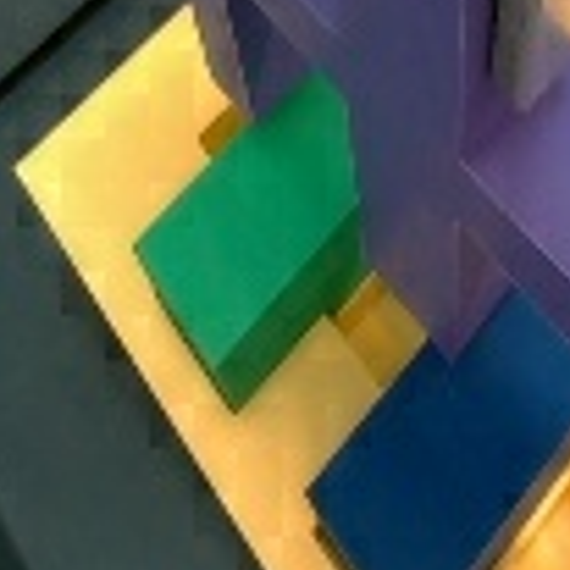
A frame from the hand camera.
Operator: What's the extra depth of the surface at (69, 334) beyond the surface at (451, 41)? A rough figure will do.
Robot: 20 centimeters.
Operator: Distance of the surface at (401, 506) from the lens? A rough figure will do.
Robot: 21 centimeters.
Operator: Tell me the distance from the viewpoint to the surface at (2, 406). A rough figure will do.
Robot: 32 centimeters.
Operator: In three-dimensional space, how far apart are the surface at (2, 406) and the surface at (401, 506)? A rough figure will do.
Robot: 17 centimeters.
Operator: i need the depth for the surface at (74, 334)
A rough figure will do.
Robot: 33 centimeters.
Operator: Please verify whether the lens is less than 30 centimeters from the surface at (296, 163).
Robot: Yes.
